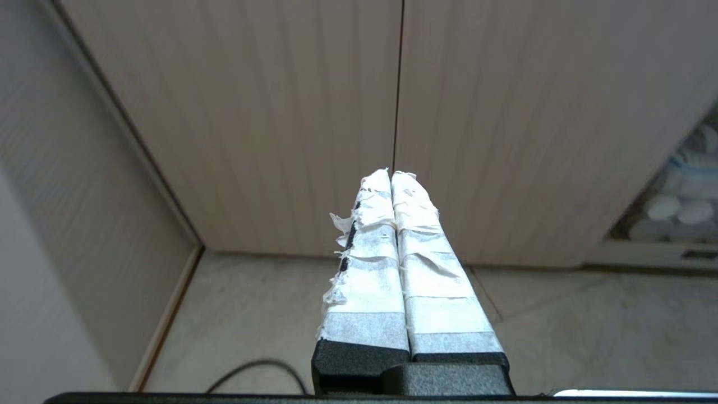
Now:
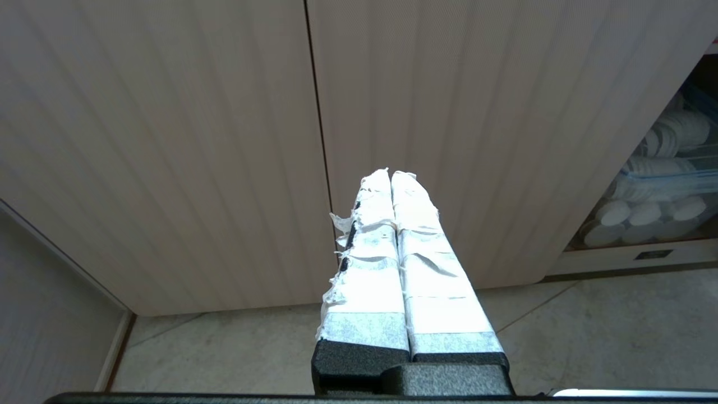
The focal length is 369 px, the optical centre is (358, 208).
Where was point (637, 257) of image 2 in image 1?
[683, 254]
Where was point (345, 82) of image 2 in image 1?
[426, 40]
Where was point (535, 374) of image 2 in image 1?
[563, 350]
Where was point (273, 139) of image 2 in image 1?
[356, 89]
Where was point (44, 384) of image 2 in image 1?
[136, 285]
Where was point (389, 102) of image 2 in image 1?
[460, 63]
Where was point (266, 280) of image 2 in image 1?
[323, 228]
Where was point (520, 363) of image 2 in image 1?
[549, 339]
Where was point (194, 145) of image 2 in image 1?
[290, 87]
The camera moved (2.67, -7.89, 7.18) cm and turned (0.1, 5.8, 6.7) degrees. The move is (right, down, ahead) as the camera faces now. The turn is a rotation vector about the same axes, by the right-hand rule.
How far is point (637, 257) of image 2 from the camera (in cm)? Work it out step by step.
Same point in image 1: (683, 254)
Lens distortion: small
Corrected for the turn = (683, 254) rotated by (-0.1, -5.8, -6.7) degrees = (625, 218)
Disparity in y = 218 - 257 = -39 px
Pixels from centre = 218 - 208 = 10 px
Depth = (focal length * move down - pixels from centre * move ahead) / disparity = (369 * (-7.89) - 10 * 7.18) / (-39) = (-2911.41 - 71.8) / (-39) = -2983.21 / (-39) = 76.5 cm
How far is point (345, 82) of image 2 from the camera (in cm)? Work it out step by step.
Same point in image 1: (426, 40)
Lens distortion: small
Corrected for the turn = (426, 40) rotated by (-0.1, -5.8, -6.7) degrees = (368, 38)
Disparity in y = 38 - 82 = -44 px
Pixels from centre = 38 - 208 = -170 px
Depth = (focal length * move down - pixels from centre * move ahead) / disparity = (369 * (-7.89) - (-170) * 7.18) / (-44) = (-2911.41 - (-1220.6)) / (-44) = -1690.81 / (-44) = 38.4 cm
